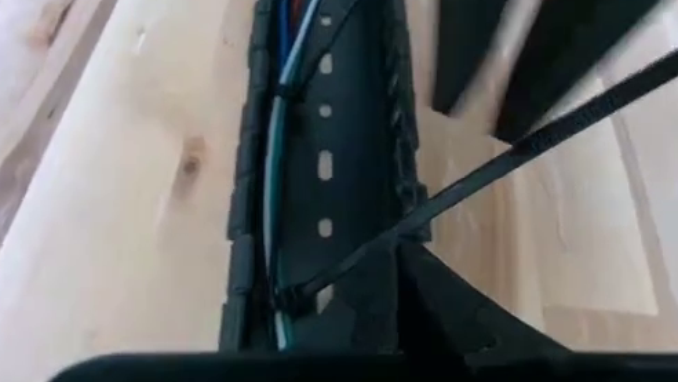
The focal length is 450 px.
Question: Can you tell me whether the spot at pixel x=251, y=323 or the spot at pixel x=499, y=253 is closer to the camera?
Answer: spot at pixel x=251, y=323

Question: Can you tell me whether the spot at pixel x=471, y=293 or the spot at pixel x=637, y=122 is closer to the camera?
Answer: spot at pixel x=471, y=293

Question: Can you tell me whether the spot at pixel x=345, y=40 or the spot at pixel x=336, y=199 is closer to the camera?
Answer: spot at pixel x=336, y=199

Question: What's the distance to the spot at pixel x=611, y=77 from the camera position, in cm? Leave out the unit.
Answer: 18.4

